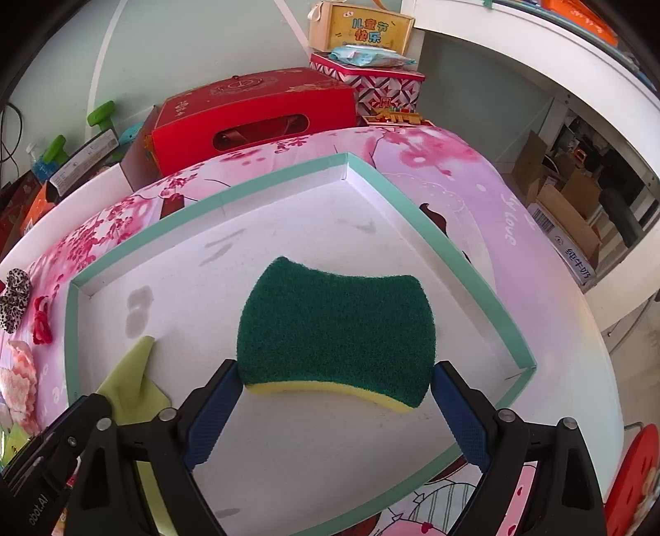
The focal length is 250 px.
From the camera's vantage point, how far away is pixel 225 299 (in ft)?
0.548

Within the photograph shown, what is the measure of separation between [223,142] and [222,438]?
38.0 cm

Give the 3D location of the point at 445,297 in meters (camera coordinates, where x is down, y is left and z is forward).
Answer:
(0.005, -0.081, 0.172)

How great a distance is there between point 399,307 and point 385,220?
100 millimetres

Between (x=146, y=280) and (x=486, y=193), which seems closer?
(x=146, y=280)

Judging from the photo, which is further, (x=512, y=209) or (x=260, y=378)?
(x=512, y=209)

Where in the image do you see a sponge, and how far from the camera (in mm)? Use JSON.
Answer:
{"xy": [336, 330], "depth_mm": 127}

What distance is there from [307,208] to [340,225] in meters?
0.035

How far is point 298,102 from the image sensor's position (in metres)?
0.319

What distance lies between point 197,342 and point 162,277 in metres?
0.071

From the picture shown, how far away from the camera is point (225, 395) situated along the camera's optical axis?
94mm

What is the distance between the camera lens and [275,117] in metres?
0.321

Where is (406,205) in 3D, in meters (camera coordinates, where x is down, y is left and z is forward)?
(-0.067, -0.056, 0.185)

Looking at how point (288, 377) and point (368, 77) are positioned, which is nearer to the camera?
point (288, 377)

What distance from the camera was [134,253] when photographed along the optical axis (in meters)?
0.169

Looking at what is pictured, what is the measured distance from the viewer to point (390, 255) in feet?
0.622

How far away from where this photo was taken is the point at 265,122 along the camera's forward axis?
0.320 m

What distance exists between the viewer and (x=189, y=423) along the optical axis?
0.065m
